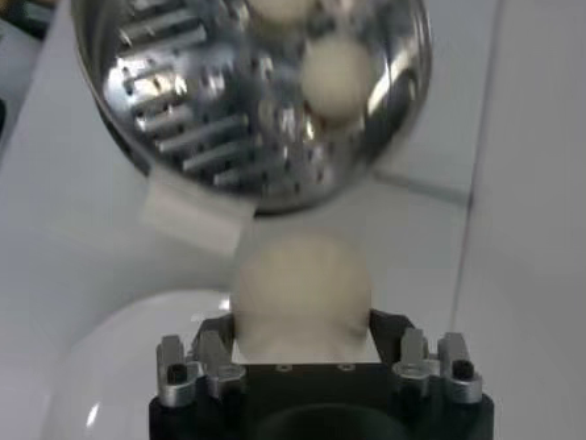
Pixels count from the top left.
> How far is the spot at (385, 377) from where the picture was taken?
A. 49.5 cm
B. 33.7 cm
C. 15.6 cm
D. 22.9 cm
C. 15.6 cm
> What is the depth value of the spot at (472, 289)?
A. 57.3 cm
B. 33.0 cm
A. 57.3 cm
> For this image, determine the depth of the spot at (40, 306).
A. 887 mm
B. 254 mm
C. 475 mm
C. 475 mm
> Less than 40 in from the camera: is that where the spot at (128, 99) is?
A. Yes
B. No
A. Yes
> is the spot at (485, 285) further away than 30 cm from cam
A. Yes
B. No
A. Yes
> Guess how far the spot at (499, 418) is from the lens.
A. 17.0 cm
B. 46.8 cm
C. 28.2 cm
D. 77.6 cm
B. 46.8 cm
